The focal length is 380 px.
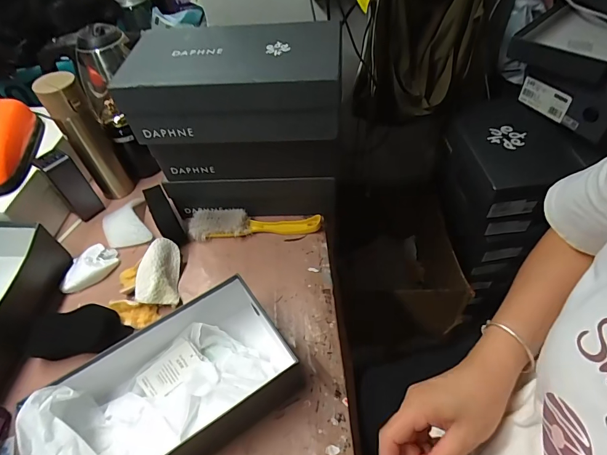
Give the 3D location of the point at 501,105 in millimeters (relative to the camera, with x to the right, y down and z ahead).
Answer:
(468, -288, 897)

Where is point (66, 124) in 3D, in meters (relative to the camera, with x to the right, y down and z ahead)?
(-0.395, -0.171, 0.643)

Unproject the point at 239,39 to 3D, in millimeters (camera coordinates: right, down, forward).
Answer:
(-90, -264, 542)

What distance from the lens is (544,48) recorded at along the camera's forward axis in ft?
2.112

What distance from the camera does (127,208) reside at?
701 mm

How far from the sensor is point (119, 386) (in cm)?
52.3

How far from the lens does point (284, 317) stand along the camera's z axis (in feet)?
1.892

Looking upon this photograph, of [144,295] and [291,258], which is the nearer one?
[144,295]

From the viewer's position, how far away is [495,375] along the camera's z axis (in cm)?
32.6

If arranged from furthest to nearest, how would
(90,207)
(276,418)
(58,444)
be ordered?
(90,207) > (276,418) > (58,444)

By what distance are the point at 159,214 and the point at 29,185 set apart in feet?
0.749

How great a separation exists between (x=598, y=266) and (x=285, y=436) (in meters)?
0.390

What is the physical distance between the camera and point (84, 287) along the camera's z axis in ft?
2.058

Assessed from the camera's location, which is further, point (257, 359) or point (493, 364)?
point (257, 359)

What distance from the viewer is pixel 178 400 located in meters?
0.489

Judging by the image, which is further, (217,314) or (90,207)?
(90,207)

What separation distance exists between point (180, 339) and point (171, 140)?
11.19 inches

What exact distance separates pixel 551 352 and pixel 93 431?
1.706 feet

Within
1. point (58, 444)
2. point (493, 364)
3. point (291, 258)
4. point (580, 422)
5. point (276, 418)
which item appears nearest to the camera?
point (580, 422)

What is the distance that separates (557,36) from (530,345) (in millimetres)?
676

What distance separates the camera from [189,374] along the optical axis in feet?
1.582

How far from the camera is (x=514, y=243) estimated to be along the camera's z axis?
92.0 centimetres

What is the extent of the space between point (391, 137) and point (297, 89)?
0.527 m
